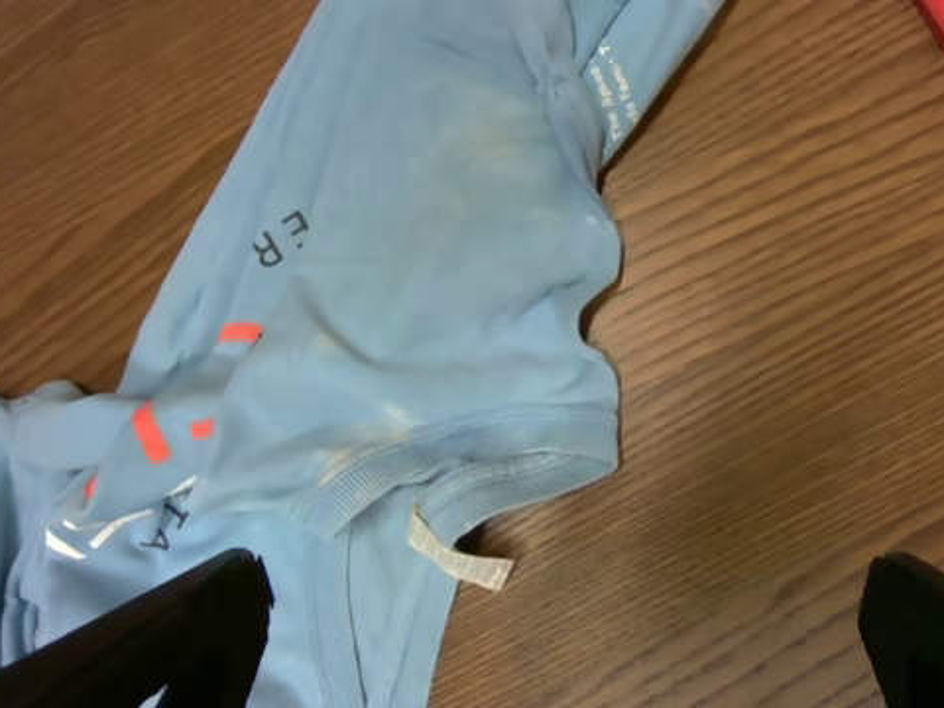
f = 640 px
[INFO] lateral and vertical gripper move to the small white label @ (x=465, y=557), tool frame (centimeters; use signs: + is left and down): 4.2, 11.6
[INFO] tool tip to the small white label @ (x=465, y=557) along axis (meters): 0.133
